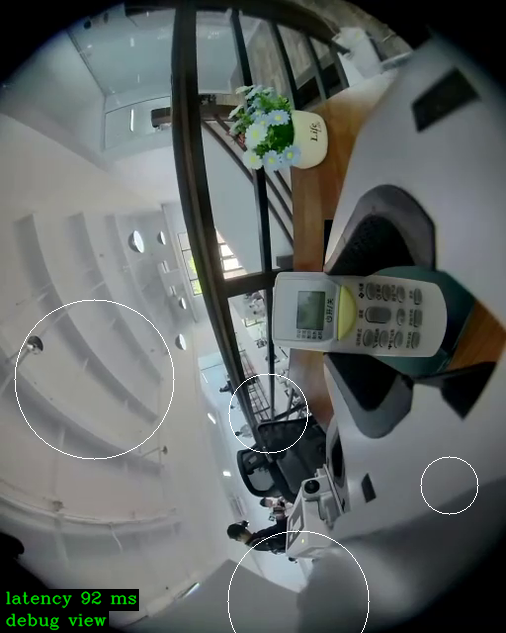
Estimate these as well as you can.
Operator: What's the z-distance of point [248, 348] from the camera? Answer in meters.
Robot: 5.13 m
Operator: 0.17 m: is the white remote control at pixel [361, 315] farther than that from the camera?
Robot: no
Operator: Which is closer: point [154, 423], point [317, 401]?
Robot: point [317, 401]
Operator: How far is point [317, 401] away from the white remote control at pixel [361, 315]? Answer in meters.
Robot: 0.58 m
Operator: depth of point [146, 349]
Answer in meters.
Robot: 3.85 m
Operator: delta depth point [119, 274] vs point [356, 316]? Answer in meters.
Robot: 2.92 m
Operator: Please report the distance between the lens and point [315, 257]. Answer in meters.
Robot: 0.35 m
